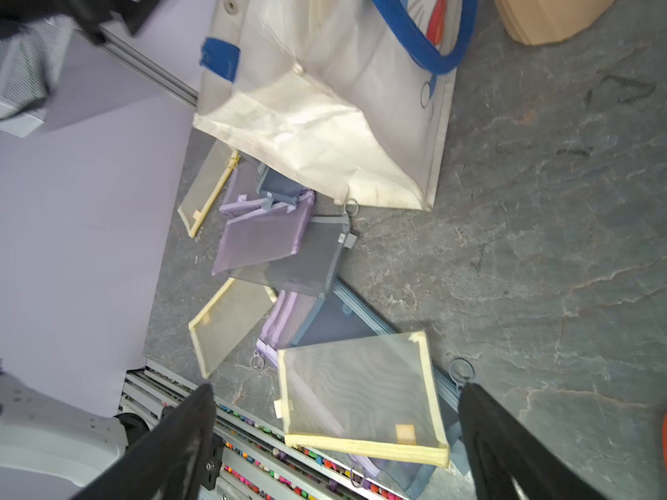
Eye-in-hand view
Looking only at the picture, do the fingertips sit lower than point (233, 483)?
no

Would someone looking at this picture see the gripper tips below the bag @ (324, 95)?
yes

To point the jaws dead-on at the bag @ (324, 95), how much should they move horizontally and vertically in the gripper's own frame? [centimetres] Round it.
left 1, then up 9

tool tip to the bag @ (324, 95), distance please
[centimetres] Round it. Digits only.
19

